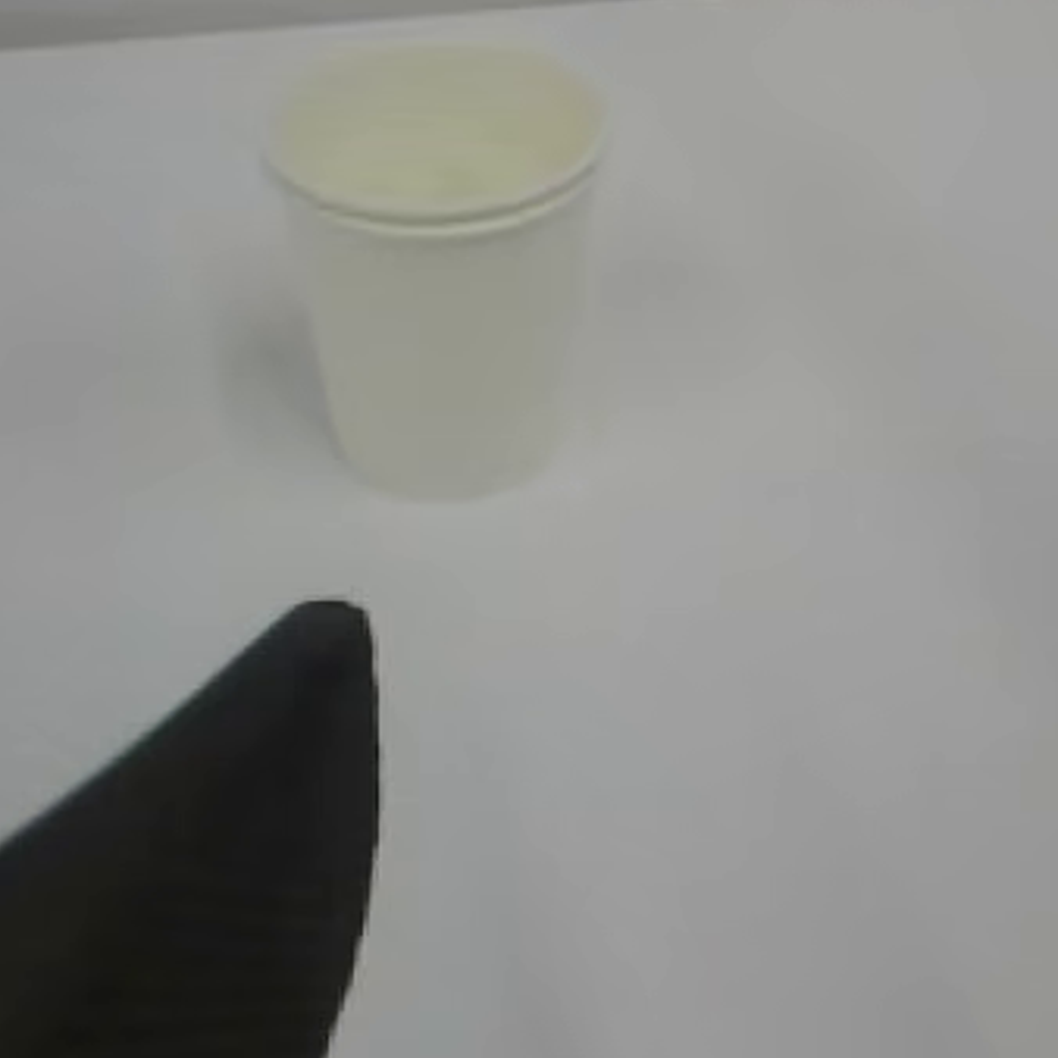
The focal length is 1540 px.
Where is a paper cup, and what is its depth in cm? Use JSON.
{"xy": [430, 170], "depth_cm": 34.1}
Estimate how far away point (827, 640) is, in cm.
31.7
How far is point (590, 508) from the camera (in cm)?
34.5
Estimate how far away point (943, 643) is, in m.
0.32
